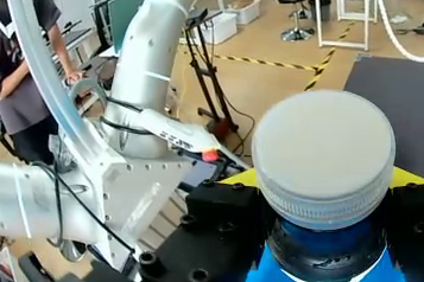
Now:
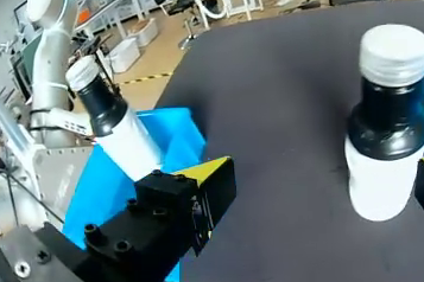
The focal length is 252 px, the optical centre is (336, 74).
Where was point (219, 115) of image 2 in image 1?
hidden
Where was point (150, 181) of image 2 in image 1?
on the gripper
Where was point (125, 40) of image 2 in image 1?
[224, 14]
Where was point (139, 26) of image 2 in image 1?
[241, 4]
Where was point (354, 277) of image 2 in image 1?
out of view
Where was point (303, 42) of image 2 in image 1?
out of view
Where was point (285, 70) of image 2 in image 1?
out of view
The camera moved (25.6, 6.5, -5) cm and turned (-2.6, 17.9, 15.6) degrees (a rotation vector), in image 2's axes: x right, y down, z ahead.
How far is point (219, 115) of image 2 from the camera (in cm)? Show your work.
Same point in image 1: hidden, so can't triangulate
Depth ≈ 38.5 cm
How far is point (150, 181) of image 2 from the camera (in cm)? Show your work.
Same point in image 1: it moves with the camera, so can't triangulate
Depth ≈ 6.2 cm
